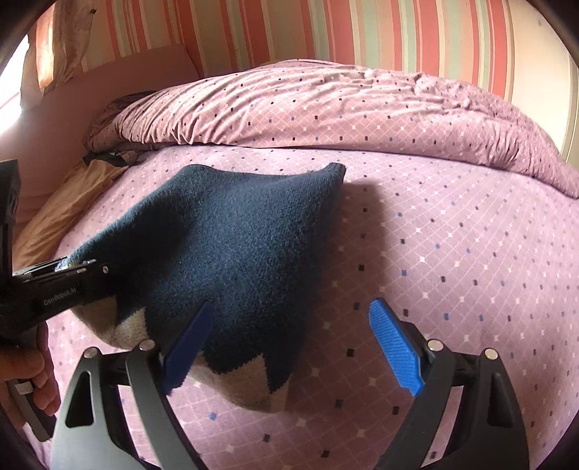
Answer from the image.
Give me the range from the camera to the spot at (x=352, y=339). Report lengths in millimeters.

Depth: 189mm.

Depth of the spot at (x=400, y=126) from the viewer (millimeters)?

About 385mm.

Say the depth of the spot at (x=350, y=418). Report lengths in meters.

About 0.137m.

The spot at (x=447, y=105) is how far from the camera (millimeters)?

Depth: 402mm.

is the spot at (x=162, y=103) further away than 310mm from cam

yes

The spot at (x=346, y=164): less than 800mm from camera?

yes

